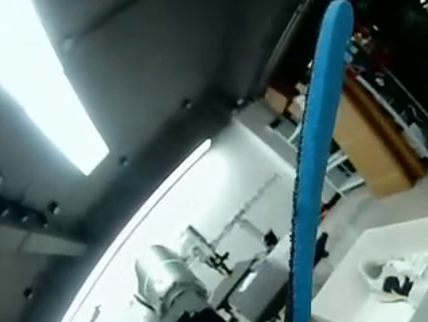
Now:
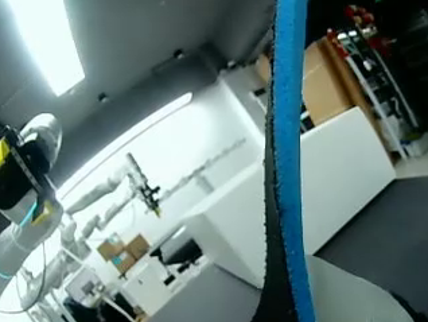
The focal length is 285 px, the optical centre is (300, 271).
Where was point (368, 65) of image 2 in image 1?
[379, 81]
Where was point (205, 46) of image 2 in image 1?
[211, 90]
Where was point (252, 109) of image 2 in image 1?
[273, 142]
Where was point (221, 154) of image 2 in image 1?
[257, 194]
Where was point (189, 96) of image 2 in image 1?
[208, 142]
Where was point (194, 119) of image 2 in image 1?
[219, 164]
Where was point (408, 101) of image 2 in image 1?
[424, 106]
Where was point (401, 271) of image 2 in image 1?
out of view
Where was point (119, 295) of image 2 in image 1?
out of view
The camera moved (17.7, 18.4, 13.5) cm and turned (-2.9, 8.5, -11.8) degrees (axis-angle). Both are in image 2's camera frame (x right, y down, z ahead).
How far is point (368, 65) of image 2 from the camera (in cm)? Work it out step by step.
In image 1: (379, 81)
Lens distortion: too large to triangulate
Depth: about 246.3 cm
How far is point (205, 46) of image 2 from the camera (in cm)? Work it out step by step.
In image 1: (211, 90)
Lens distortion: too large to triangulate
Depth: about 370.5 cm
